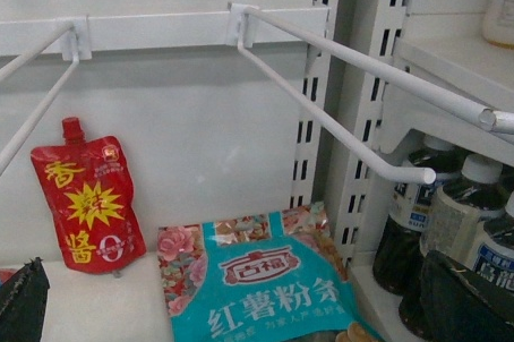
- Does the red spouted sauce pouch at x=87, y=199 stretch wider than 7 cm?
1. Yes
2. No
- 1.
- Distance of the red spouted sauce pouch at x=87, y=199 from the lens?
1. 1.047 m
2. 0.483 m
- 2.
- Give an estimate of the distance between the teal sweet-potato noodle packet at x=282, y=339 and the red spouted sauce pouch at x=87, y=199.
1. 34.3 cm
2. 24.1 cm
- 2.
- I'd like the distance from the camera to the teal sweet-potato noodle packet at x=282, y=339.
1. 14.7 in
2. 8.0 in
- 1.
